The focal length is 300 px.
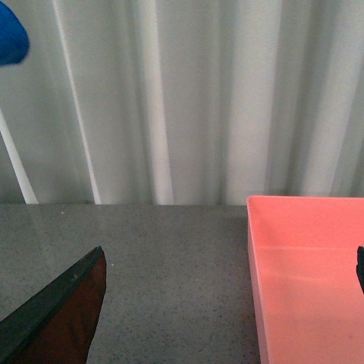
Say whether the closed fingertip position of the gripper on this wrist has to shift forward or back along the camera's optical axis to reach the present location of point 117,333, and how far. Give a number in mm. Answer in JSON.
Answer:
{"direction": "forward", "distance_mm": 304}

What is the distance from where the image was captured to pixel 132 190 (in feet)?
2.38

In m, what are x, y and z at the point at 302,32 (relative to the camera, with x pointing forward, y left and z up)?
(0.515, -0.210, 0.260)

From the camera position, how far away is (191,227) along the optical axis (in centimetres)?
60.7

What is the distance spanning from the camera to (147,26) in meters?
0.51

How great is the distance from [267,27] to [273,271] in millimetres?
399

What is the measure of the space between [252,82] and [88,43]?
0.29 meters

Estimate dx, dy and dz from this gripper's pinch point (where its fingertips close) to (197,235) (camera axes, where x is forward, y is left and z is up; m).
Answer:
(0.483, -0.016, -0.080)

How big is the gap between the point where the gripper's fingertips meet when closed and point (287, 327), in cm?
36.4

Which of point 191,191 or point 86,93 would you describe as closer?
point 86,93

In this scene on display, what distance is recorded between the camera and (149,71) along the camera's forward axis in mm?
548

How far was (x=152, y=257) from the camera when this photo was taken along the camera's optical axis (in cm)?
53.4

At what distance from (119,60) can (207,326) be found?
1.577 feet

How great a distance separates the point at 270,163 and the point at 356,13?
0.29 meters

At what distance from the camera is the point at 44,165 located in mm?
686

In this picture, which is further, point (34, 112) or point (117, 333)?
point (34, 112)

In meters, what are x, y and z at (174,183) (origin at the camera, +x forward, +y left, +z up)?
(0.656, 0.015, -0.003)

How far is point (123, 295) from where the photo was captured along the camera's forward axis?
461mm

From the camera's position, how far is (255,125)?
579 mm

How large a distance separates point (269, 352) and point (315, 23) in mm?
511

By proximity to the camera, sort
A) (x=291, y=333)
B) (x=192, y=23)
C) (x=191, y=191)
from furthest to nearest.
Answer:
1. (x=191, y=191)
2. (x=192, y=23)
3. (x=291, y=333)

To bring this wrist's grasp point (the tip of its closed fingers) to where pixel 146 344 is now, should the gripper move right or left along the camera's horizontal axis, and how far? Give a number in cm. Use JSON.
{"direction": "left", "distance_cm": 6.0}

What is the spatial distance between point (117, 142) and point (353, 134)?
1.588 ft

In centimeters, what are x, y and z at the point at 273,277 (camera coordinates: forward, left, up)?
(47.3, -14.8, -15.4)

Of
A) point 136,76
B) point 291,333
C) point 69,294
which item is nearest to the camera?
point 69,294

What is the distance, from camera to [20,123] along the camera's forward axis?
624 millimetres

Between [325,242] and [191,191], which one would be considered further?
[191,191]
